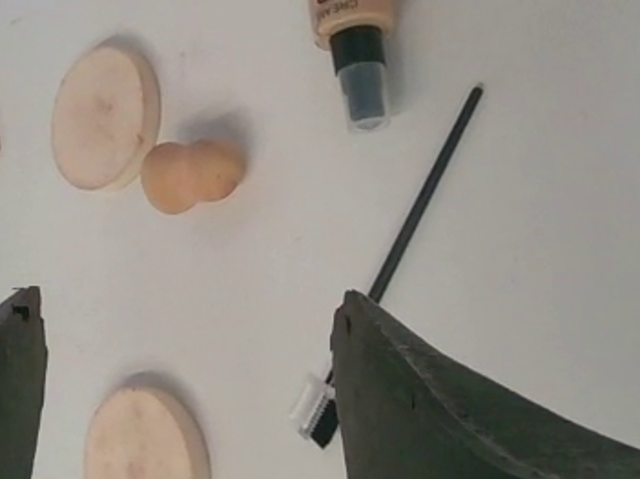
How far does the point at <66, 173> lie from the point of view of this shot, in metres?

~0.473 m

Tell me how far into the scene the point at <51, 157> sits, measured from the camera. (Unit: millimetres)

~503 mm

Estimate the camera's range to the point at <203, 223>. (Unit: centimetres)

~42.3 cm

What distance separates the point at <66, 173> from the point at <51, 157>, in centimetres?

~3.8 cm

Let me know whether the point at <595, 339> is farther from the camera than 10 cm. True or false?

true

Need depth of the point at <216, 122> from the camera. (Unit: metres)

~0.422 m

